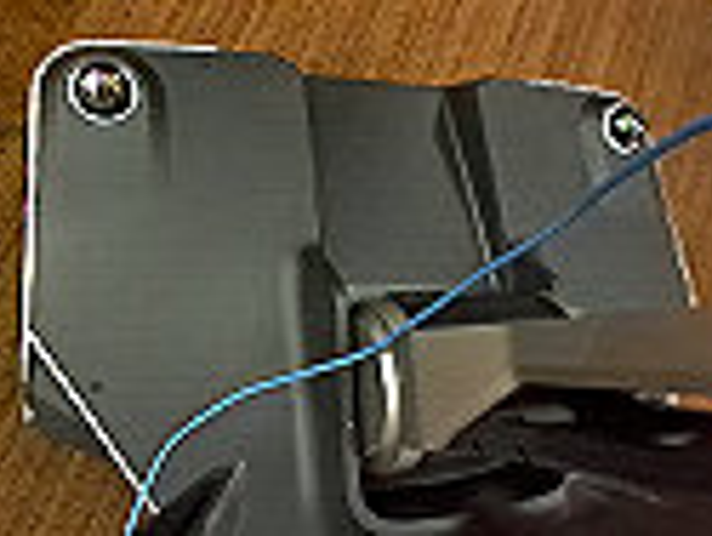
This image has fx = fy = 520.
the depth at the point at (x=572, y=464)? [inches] 10.9 in
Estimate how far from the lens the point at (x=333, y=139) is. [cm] 51.2 cm
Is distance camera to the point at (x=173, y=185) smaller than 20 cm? No
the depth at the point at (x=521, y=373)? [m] 0.290 m
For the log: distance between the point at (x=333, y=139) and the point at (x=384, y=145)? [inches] 2.2 in
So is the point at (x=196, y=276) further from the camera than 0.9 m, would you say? No
